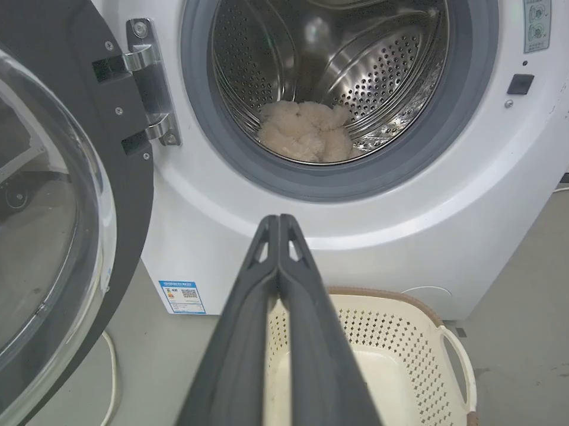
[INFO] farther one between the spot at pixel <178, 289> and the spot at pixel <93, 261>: The spot at pixel <178, 289>
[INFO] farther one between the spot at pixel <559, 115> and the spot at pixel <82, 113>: The spot at pixel <559, 115>
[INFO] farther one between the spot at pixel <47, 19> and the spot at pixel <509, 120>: The spot at pixel <509, 120>
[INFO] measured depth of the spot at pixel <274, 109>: 54.3 centimeters
